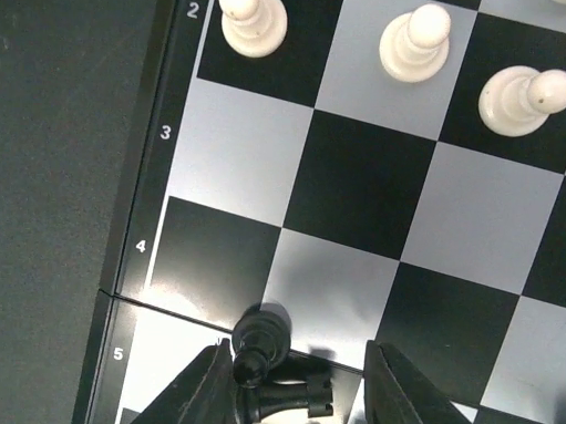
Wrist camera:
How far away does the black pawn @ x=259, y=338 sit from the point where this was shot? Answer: 4.3 inches
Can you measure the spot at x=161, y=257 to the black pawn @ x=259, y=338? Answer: 1.4 inches
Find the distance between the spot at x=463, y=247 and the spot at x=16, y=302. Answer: 5.5 inches
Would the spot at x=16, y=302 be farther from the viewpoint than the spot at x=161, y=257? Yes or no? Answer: Yes
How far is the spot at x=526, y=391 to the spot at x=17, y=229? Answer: 6.2 inches
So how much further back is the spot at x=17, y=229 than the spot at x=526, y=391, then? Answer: 1.1 inches
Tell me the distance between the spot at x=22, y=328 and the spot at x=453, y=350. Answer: 5.3 inches
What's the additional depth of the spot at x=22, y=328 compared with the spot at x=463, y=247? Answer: 1.3 inches
